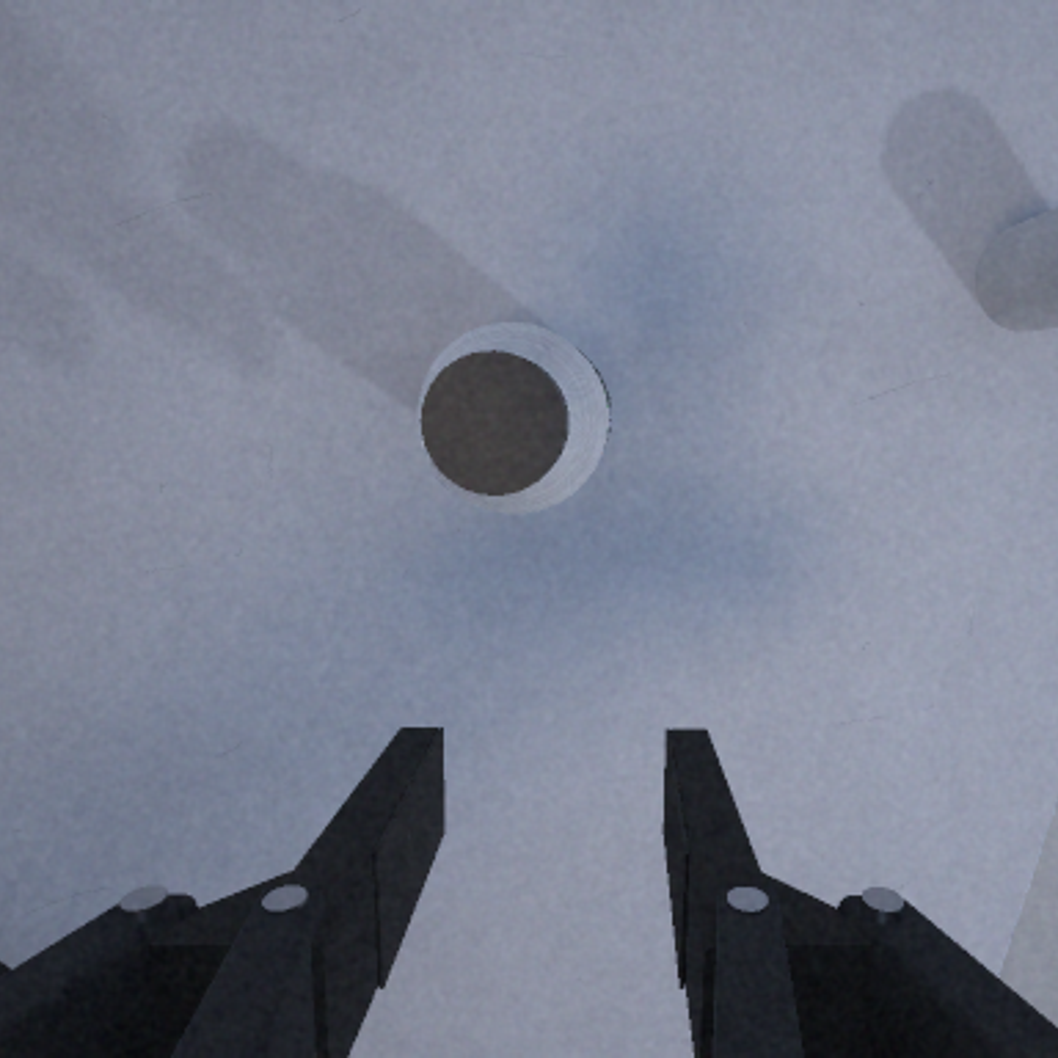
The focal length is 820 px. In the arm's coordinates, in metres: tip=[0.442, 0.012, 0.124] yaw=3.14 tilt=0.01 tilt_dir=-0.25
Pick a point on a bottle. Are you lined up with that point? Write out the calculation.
Bottle: pixel (513, 417)
Spot straight below the gripper: (588, 594)
Gap right in the image ≈ -0.012 m
Gap up in the image ≈ 0.062 m
Image right, in the arm's axes = (cos(yaw), sin(yaw)) = (cos(3.14), sin(3.14)) = (-1.000, 0.002)
Image up, in the arm's axes = (-sin(yaw), cos(yaw)) = (-0.002, -1.000)
Move = gap right × image right + gap up × image up = -0.012 × (-1.000, 0.002) + 0.062 × (-0.002, -1.000) = (0.012, -0.062) m
New position = tip + move = (0.442, 0.012) + (0.012, -0.062) = (0.454, -0.050) m
Distance to move = √(0.012² + (-0.062)²) = 0.063 m
Lined up (within 0.02 m)? 0.063 ≥ 0.02, so no
